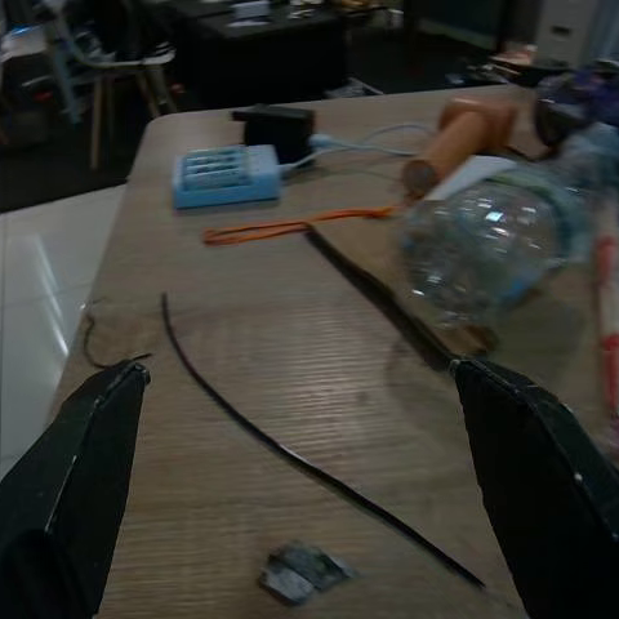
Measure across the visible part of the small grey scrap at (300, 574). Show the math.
Physical span ≈ 2.3 cm
Edges: (269, 557), (327, 589)
Span in pixels = √((327 − 269)² + (589 − 557)²) = 66 px
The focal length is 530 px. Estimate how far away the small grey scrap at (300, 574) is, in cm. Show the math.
Distance from the camera = focal length × physical span ÷ span in pixels = 530 × 2.3 ÷ 66 = 18.5 cm
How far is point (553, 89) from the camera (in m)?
0.400
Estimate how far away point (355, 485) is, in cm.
21.0
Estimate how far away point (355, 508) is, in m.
0.202
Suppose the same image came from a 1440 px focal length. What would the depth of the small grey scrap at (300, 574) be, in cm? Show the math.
Distance from the camera = focal length × physical span ÷ span in pixels = 1440 × 2.3 ÷ 66 = 50.2 cm
